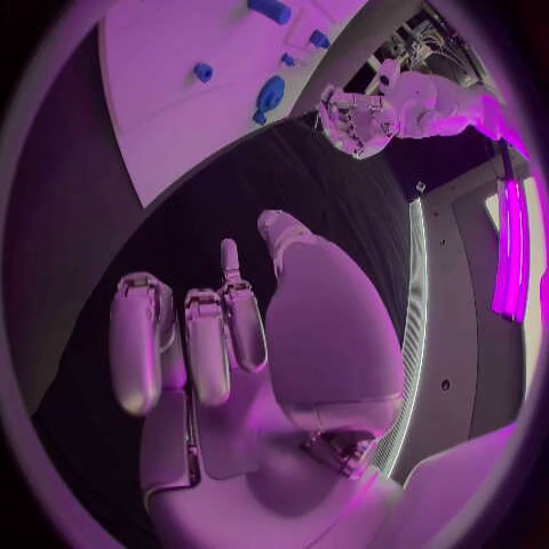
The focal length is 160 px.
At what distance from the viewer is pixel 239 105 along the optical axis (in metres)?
0.18

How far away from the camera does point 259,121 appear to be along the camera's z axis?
239mm

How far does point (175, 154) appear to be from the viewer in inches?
6.17

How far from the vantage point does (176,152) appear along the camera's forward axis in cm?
15.5

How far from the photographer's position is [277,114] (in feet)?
0.98

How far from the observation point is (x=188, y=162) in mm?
193

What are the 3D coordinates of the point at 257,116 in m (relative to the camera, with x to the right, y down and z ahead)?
(-0.024, -0.231, 0.227)

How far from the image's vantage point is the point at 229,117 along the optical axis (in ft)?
0.61

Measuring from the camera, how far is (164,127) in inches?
4.32

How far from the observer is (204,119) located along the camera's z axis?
0.15m
